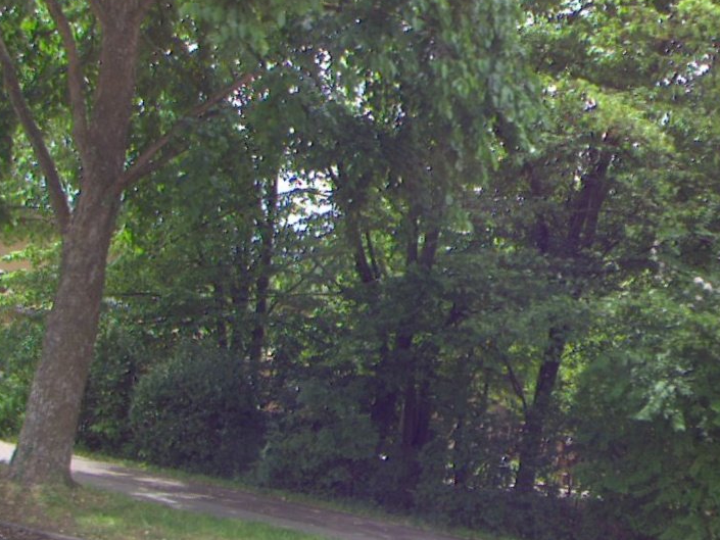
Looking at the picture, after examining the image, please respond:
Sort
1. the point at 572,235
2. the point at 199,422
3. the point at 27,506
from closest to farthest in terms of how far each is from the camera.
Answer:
1. the point at 27,506
2. the point at 199,422
3. the point at 572,235

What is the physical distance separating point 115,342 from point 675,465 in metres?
11.3

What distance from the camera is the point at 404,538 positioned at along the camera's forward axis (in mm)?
12811

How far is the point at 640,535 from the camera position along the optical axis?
1350 centimetres

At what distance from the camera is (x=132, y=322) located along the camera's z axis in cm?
2334

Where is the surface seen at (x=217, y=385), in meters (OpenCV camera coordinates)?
(-2.57, 2.02, 18.39)

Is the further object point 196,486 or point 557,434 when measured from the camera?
point 196,486

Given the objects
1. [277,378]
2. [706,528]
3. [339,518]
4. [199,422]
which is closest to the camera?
[706,528]

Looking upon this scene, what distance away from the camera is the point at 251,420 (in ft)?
61.9

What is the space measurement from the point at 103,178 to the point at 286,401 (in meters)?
8.08

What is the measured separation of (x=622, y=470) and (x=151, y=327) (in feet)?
35.5

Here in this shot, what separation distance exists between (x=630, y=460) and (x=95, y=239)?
24.5 ft

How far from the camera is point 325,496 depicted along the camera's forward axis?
17.0m

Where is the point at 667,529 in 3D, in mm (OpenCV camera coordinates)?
(4165, 3349, 13081)

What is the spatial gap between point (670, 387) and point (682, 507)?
165 cm

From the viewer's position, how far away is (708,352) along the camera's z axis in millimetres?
12718

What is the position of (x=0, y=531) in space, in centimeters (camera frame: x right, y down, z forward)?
(-354, 250, 1002)

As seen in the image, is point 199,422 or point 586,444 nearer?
point 586,444

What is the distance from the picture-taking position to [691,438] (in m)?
12.7

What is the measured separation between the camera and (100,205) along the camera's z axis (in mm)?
11701

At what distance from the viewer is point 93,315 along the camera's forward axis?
38.3 ft

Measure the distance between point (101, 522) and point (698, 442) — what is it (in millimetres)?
7586

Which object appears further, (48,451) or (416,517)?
(416,517)
